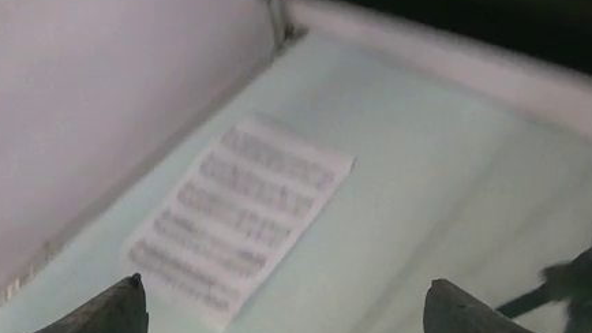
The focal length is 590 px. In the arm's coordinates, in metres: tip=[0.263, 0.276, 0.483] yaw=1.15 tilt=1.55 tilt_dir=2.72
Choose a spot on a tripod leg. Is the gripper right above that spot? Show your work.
Tripod leg: pixel (536, 298)
Spot straight below the gripper: below the picture
Offset right in the picture ≈ 0.127 m
Offset up in the picture ≈ 0.140 m
Picture right, in the arm's axes = (cos(yaw), sin(yaw)) = (cos(1.15), sin(1.15)) = (0.408, 0.913)
Picture up, in the arm's axes = (-sin(yaw), cos(yaw)) = (-0.913, 0.408)
Move = offset right * picture right + offset up * picture up = 0.127 * (0.408, 0.913) + 0.140 * (-0.913, 0.408) = (-0.076, 0.173) m
Target = tip + move = (0.263, 0.276) + (-0.076, 0.173) = (0.187, 0.449) m
Length of the move = sqrt((-0.076)^2 + 0.173^2) = 0.189 m
Lined up (within 0.02 m)? 0.189 >= 0.02, so no
